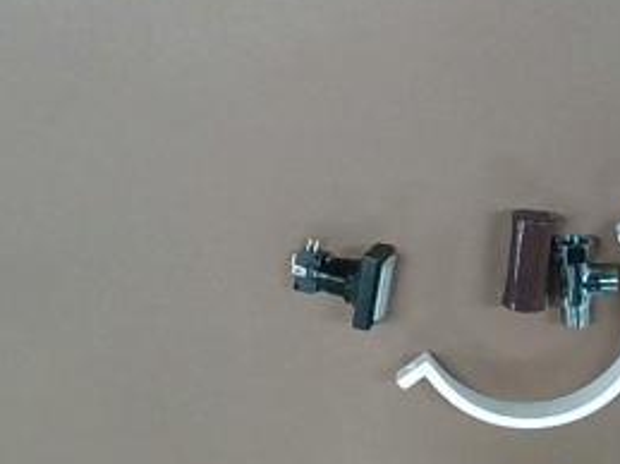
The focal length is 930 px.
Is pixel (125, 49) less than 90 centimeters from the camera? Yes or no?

yes

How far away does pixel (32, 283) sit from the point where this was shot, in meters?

Pixel (32, 283) sits about 0.67 meters away.

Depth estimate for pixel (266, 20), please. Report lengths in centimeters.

59 centimeters from the camera.

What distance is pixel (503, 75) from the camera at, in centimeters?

Maybe 57 centimeters.

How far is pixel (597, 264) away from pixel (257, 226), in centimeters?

22 centimeters

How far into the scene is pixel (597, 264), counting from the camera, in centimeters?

Approximately 58 centimeters.

